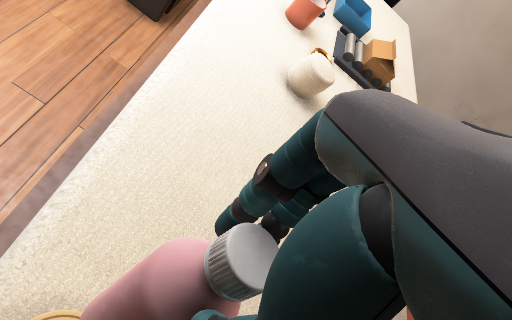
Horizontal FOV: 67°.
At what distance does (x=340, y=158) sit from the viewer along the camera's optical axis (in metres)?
0.106

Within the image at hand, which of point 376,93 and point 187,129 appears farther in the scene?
point 187,129

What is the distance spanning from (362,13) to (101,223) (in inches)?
55.83

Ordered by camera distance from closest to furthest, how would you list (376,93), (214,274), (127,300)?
(376,93) → (214,274) → (127,300)

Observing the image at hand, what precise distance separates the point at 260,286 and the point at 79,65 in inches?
65.26

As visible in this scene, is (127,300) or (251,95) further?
(251,95)

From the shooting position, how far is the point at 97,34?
171.4 cm

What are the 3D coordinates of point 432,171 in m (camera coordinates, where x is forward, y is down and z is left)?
(0.071, 0.002, -0.033)

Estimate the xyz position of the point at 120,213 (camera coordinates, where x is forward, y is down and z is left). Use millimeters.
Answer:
(543, 75, 191)

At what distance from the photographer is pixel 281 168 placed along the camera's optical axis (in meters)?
0.149

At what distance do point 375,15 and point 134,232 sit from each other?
158.8 cm

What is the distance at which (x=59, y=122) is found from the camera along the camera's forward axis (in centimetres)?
139.5

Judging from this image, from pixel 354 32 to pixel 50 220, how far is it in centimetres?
126.9

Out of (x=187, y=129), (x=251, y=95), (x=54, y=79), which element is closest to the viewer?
(x=187, y=129)

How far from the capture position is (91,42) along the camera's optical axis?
65.76 inches

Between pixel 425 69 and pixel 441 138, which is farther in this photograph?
pixel 425 69

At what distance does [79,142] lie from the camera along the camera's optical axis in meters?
0.642

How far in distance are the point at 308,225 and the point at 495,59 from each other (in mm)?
2988

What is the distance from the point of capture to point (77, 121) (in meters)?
1.441

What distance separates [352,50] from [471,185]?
128.0 centimetres

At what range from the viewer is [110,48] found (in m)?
1.719

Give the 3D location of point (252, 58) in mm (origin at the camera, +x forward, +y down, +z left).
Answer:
(948, -250, 9)

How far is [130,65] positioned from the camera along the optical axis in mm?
1741
